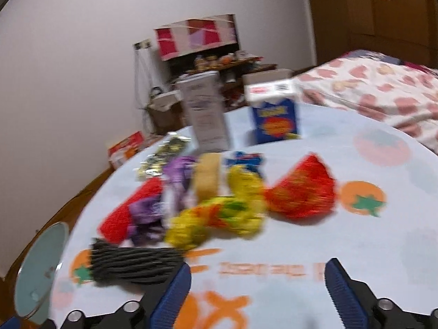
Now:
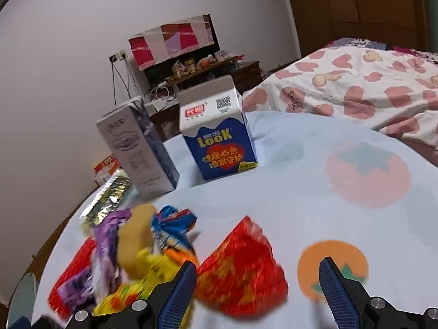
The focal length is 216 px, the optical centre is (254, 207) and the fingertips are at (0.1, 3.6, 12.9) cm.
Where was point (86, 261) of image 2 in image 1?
[153, 192]
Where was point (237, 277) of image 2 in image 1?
[309, 187]
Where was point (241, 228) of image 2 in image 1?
[313, 156]
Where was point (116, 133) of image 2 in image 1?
[192, 94]
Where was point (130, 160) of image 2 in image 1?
[199, 119]
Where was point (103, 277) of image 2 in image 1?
[175, 202]
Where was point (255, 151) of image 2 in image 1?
[298, 127]
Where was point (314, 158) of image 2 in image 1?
[344, 136]
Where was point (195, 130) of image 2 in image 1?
[259, 103]
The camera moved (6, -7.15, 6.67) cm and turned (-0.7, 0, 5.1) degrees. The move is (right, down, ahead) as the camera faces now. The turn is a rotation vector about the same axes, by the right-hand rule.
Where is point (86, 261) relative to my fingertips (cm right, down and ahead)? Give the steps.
Same point in image 1: (153, 192)
Lens distortion: too large to triangulate
Depth by eye ~ 18.4 cm
Right of the camera ~ -19.1 cm
Down from the camera ~ 6.2 cm
Offset = (right, down, depth) - fingertips = (-19.1, 6.2, 18.4) - (0.1, 3.6, 12.9) = (-19.2, 2.6, 5.5) cm
Between the fingers? no
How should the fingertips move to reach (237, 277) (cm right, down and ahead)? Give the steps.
Same point in image 1: (309, 187)
Lens distortion: small
Without the rotation = (309, 187) rotated by (0.7, 0, -5.1) degrees = (307, 180)
Disparity in y = 180 - 277 = -97 px
Pixels from centre = 180 - 207 = -27 px
Depth = (focal length * move down - pixels from centre * move ahead) / disparity = (216 * (-7.15) - (-27) * 6.67) / (-97) = (-1544.4 - (-180.09)) / (-97) = -1364.31 / (-97) = 14.1 cm
Right of the camera ~ -1.2 cm
Down from the camera ~ 4.7 cm
Offset = (right, down, depth) - fingertips = (-1.2, 4.7, 14.1) - (0.1, 3.6, 12.9) = (-1.3, 1.1, 1.2) cm
Between the fingers? maybe
